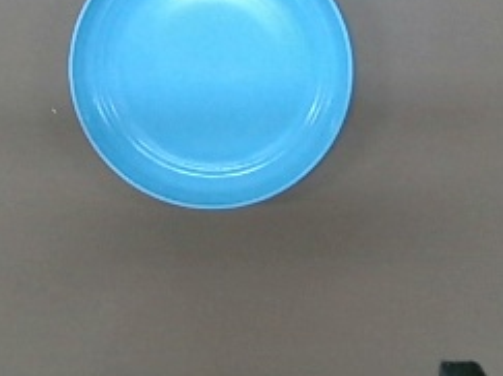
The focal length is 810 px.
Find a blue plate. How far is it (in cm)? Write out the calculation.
Location: (212, 69)
Endpoints: (69, 70), (352, 70)
Size in pixels = 352 - 69 = 283 px
True size ≈ 19.7 cm
Distance = focal length * true size / size in pixels = 810 * 19.7 / 283 = 56.4 cm
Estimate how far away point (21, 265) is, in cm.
60.8
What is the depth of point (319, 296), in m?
0.610
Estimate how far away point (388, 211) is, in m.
0.598
